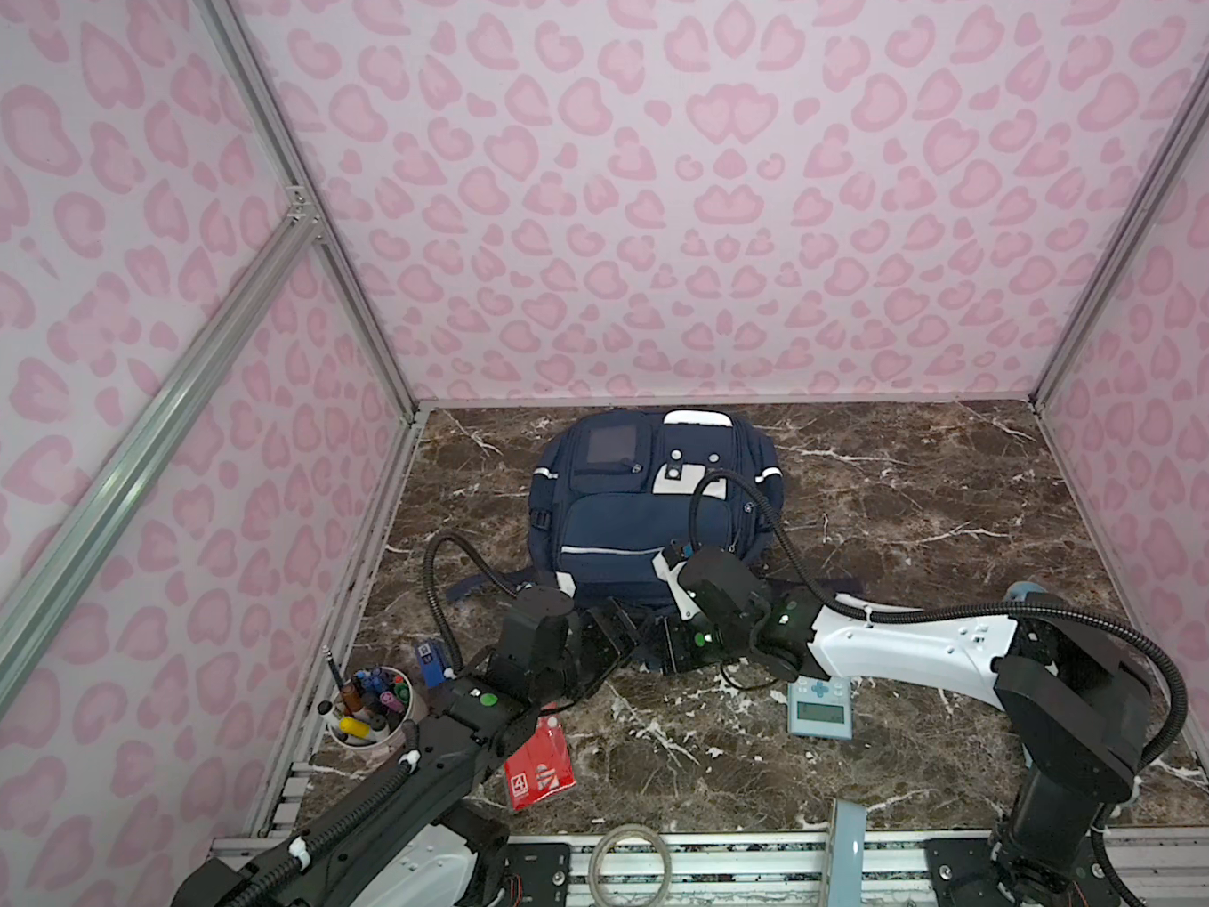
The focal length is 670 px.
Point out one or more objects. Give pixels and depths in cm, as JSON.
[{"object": "pink pen cup", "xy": [363, 700], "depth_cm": 74.4}, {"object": "coiled white cable", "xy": [640, 830], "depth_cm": 76.7}, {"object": "aluminium base rail", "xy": [715, 876], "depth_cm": 75.8}, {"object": "grey-blue bar on rail", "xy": [850, 818], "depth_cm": 75.6}, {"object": "aluminium frame strut", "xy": [128, 462], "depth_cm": 63.9}]
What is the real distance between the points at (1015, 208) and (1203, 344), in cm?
31.5
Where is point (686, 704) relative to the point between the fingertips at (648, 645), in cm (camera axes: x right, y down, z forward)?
4.8, 8.9, 4.0
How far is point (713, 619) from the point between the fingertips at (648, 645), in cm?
18.4
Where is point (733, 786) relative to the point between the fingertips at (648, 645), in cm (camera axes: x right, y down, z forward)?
10.6, 16.4, -2.7
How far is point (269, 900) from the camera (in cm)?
42.6
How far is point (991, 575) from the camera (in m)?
0.995
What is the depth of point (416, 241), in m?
1.023
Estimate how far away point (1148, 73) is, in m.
0.845
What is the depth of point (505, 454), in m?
1.161
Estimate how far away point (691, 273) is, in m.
1.070
